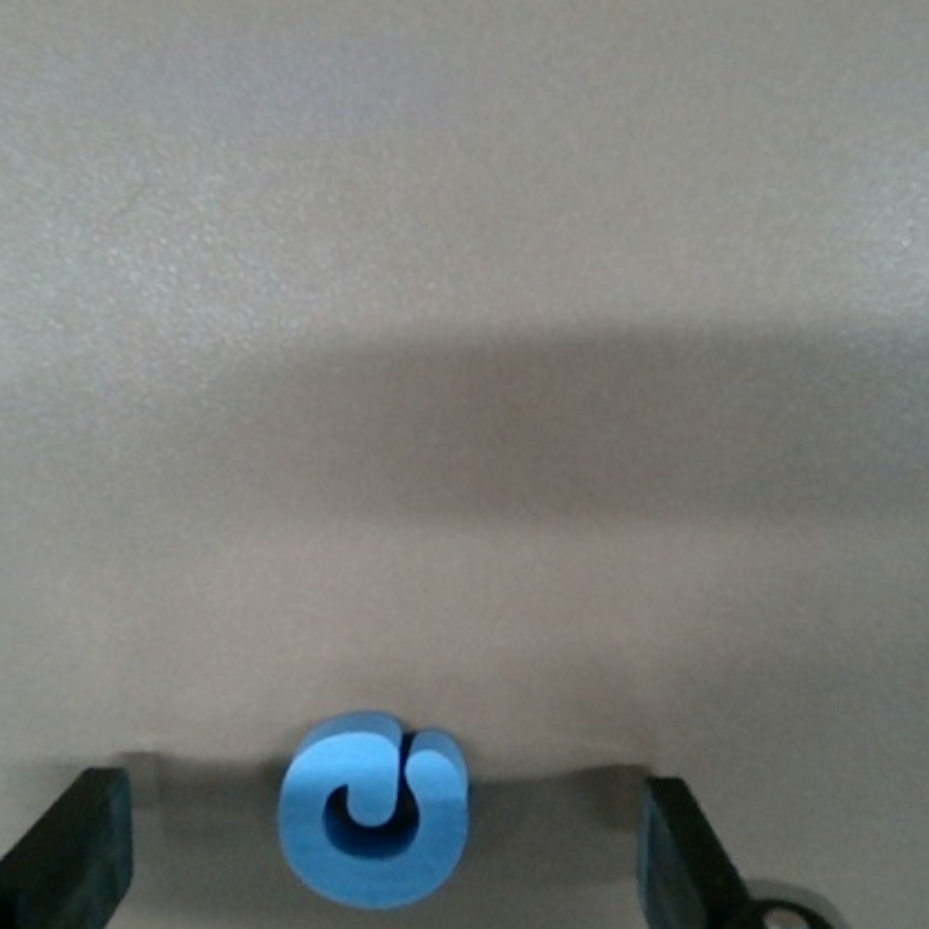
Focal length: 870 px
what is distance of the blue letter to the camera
14.2 centimeters or so.
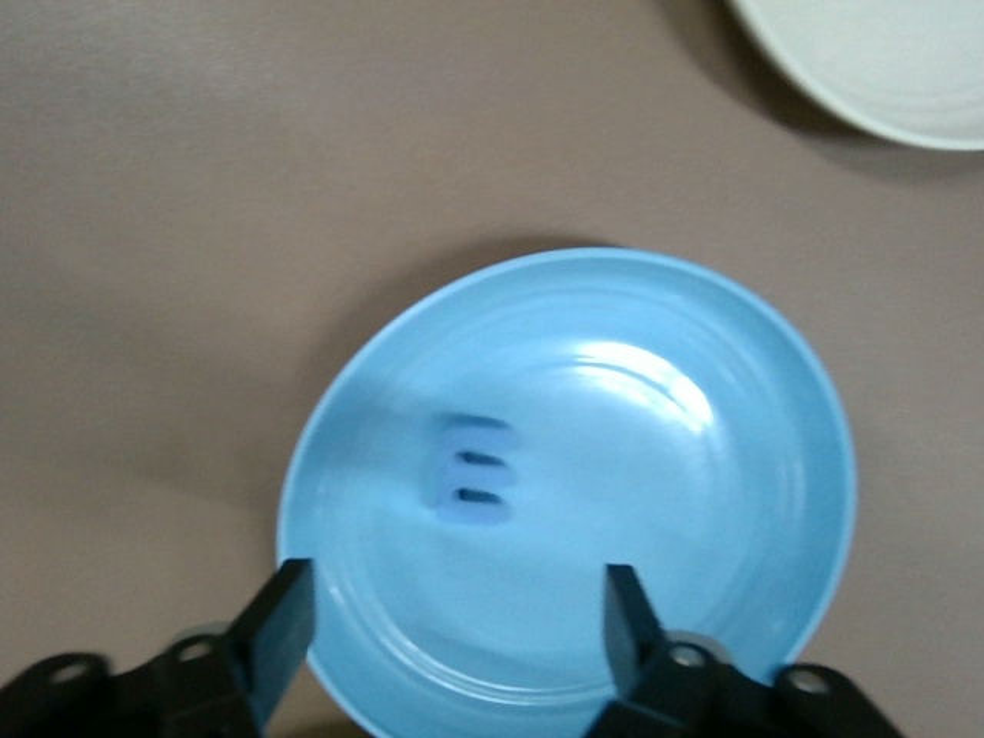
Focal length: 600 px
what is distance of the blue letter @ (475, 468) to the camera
20.5 centimeters or so.
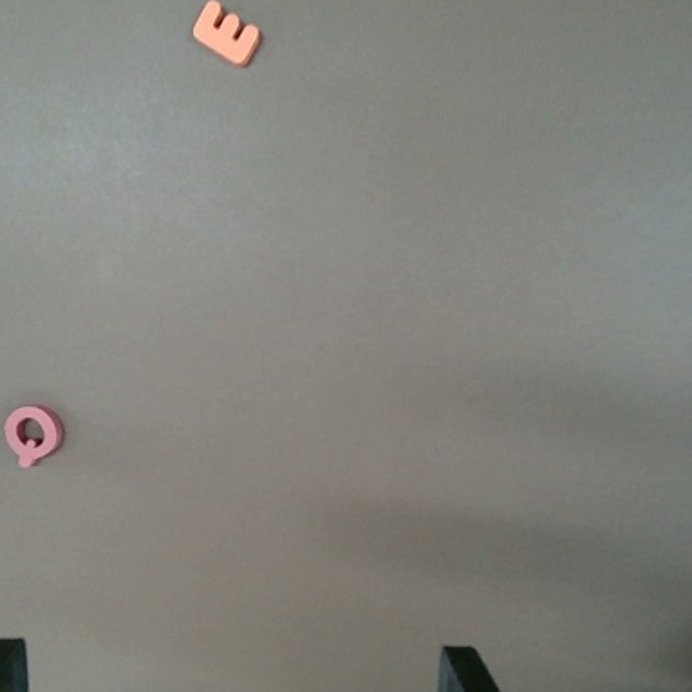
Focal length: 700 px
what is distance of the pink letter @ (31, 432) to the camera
42.6 centimeters or so.
